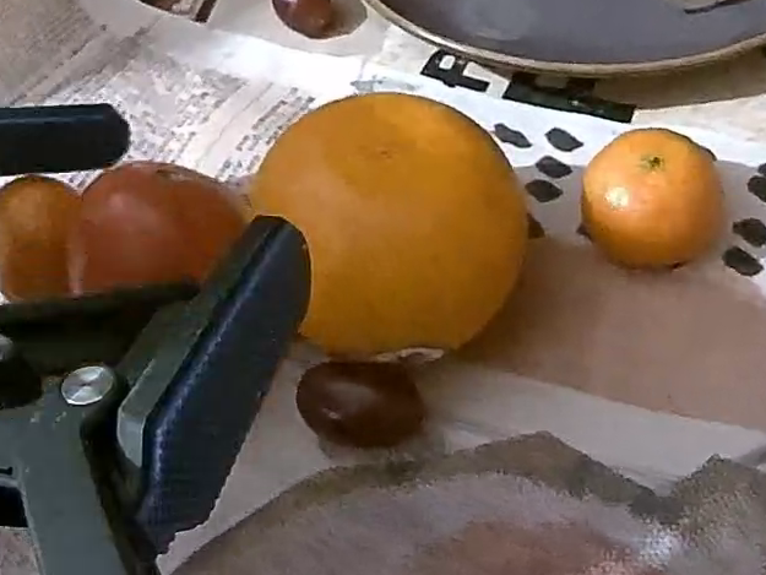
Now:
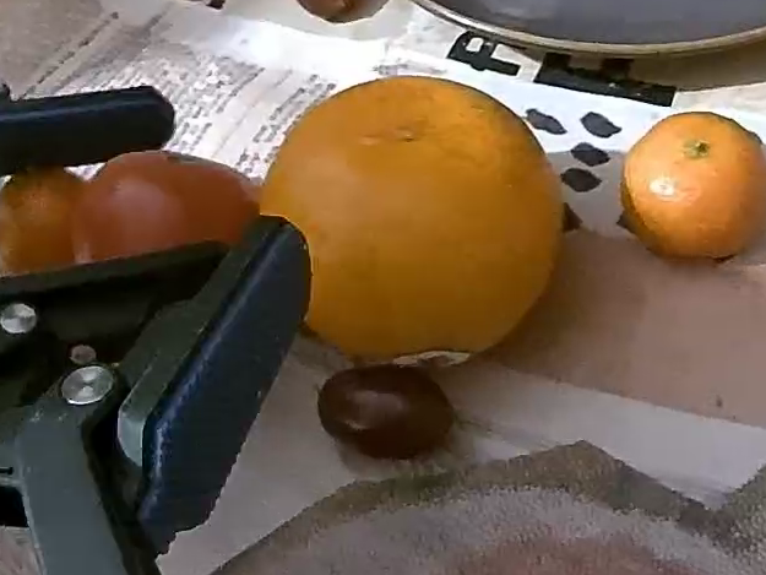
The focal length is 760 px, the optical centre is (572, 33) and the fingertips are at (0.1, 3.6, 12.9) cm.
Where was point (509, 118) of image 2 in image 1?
[479, 132]
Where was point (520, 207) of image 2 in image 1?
[491, 216]
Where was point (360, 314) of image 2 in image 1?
[347, 313]
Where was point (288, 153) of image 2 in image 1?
[273, 163]
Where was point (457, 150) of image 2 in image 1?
[435, 162]
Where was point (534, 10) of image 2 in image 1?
[504, 30]
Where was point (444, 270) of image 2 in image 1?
[423, 273]
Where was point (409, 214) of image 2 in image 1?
[392, 221]
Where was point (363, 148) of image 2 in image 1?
[347, 159]
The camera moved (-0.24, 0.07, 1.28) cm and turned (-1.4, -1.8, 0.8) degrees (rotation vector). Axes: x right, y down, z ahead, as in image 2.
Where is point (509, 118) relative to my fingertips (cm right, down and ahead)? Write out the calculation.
Match in image 1: (479, 132)
Lens distortion: small
Without the rotation = (479, 132) rotated by (1.4, 1.8, -0.8) degrees = (505, 114)
Parallax in x = 505 - 509 = -4 px, too small to triangulate
Depth by eye ~ 15.5 cm
Right of the camera = (x - centre x) * depth / focal length = (509 - 572) * 15.5 / 760 = -1.3 cm
Down from the camera = (y - centre y) * depth / focal length = (118 - 33) * 15.5 / 760 = 1.7 cm
From the fingertips = (right, down, depth) - fingertips = (-1.3, 1.7, 15.5) - (0.1, 3.6, 12.9) = (-1.4, -1.9, 2.6) cm
Between the fingers? no
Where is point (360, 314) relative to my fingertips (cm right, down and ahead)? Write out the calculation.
Match in image 1: (347, 313)
Lens distortion: too large to triangulate
Depth by eye ~ 12.7 cm
Right of the camera ~ -3.8 cm
Down from the camera ~ 5.1 cm
From the fingertips = (right, down, depth) - fingertips = (-3.8, 5.1, 12.7) - (0.1, 3.6, 12.9) = (-3.9, 1.5, -0.2) cm
Between the fingers? maybe
